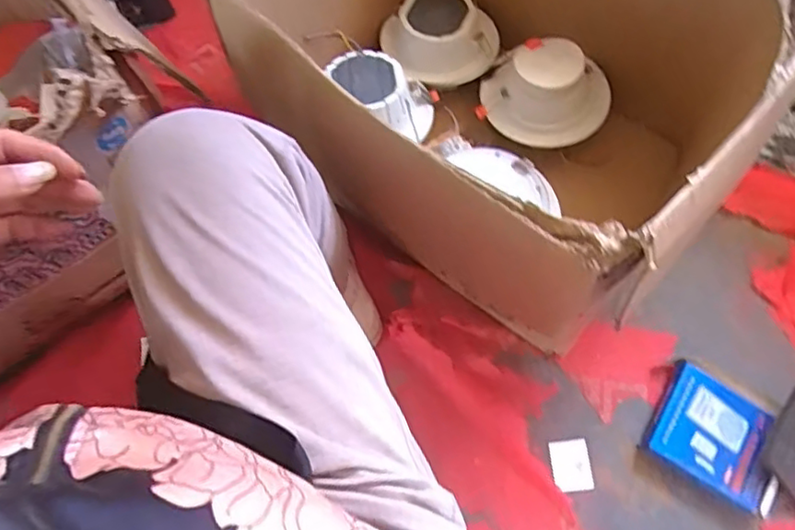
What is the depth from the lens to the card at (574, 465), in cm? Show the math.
Opposite edges: (566, 439), (575, 492)
True span across the line of sight ~ 6.5 cm
Span in pixels = sqrt((575 - 566)**2 + (492 - 439)**2) = 54 px
Focal length ~ 620 px
Depth = focal length * true span / span in pixels = 620 * 6.5 / 54 = 74.6 cm
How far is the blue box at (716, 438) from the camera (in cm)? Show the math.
Opposite edges: (653, 414), (776, 493)
True span across the line of sight ~ 17.6 cm
Span in pixels = sqrt((776 - 653)**2 + (493 - 414)**2) = 146 px
Depth = focal length * true span / span in pixels = 620 * 17.6 / 146 = 74.7 cm
